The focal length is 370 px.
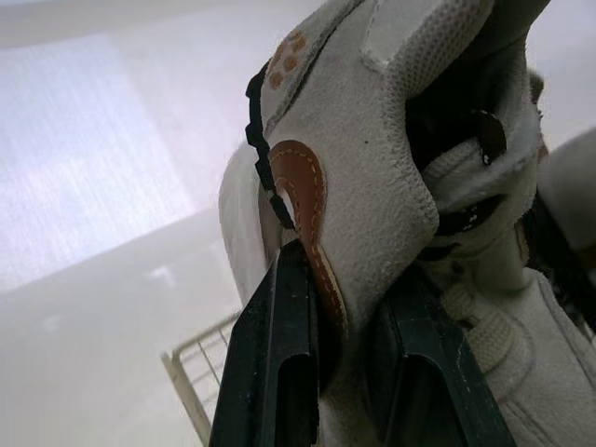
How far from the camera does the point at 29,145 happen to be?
21.64 inches

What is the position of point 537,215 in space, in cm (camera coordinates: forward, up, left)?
(15.9, 0.3, -10.4)

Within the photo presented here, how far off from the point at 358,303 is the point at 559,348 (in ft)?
0.226

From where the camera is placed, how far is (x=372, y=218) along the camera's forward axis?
0.063m

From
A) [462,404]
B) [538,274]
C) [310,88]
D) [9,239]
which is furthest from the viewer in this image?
[9,239]

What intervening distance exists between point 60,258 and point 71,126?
206mm

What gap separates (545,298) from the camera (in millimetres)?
105

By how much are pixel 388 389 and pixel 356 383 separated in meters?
0.011

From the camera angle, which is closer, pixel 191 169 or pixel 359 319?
pixel 359 319

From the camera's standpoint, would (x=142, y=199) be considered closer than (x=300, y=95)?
No

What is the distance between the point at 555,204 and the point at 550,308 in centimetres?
6.8

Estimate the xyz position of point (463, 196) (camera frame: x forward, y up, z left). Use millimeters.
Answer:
(68, 5, -30)

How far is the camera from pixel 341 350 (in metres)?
0.069

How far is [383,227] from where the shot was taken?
6.2cm

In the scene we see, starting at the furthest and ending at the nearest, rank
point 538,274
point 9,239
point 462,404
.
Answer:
1. point 9,239
2. point 538,274
3. point 462,404

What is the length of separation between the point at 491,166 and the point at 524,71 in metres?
0.021

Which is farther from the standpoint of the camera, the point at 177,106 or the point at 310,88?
the point at 177,106

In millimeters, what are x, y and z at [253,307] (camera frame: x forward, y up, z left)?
(69, -16, 9)

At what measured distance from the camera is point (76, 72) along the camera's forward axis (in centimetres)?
58.1

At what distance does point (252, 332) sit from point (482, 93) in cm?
6.3

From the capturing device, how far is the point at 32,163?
0.546 m

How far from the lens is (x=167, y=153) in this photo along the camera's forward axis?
0.583 meters

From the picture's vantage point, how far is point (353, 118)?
0.066 m
